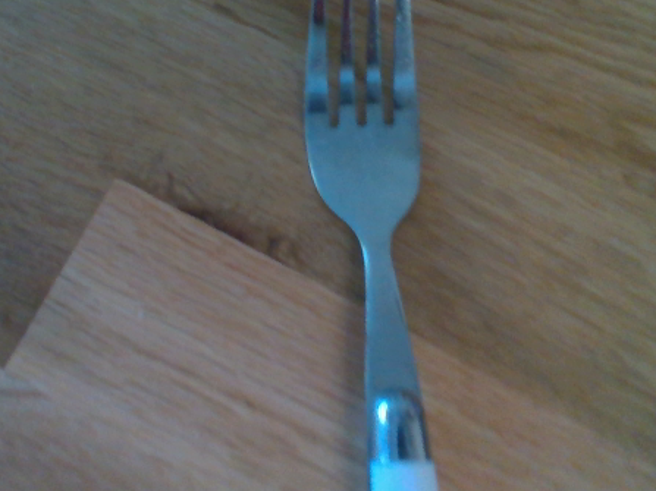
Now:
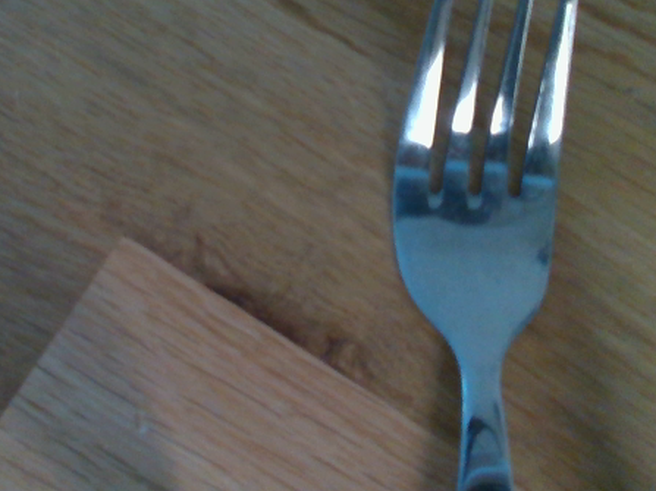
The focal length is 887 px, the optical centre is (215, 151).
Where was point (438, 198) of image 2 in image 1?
[336, 130]
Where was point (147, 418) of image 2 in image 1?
[142, 304]
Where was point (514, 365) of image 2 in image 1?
[402, 243]
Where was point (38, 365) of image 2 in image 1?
[61, 275]
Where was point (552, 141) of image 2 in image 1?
[409, 83]
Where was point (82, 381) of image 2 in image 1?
[93, 282]
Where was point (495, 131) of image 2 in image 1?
[369, 81]
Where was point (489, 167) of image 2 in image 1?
[369, 107]
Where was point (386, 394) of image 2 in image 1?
[313, 272]
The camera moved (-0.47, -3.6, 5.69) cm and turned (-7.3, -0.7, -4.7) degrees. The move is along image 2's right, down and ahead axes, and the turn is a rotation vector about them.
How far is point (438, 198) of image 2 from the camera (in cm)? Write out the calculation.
In image 1: (336, 130)
Lens distortion: small
Corrected for the turn = (336, 130) rotated by (7.3, 0.7, 4.7) degrees = (354, 27)
Shift in y = 27 - 198 = -171 px
Pixels from centre = 27 - 151 = -124 px
Depth = (focal length * move down - pixels from centre * move ahead) / shift = (887 * (-3.6) - (-124) * 5.69) / (-171) = (-3193.2 - (-705.56)) / (-171) = -2487.64 / (-171) = 14.5 cm
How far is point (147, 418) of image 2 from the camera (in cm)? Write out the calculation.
In image 1: (142, 304)
Lens distortion: small
Corrected for the turn = (142, 304) rotated by (7.3, 0.7, 4.7) degrees = (146, 184)
Shift in y = 184 - 418 = -234 px
Pixels from centre = 184 - 151 = 33 px
Depth = (focal length * move down - pixels from centre * move ahead) / shift = (887 * (-3.6) - 33 * 5.69) / (-234) = (-3193.2 - 187.77) / (-234) = -3380.97 / (-234) = 14.4 cm
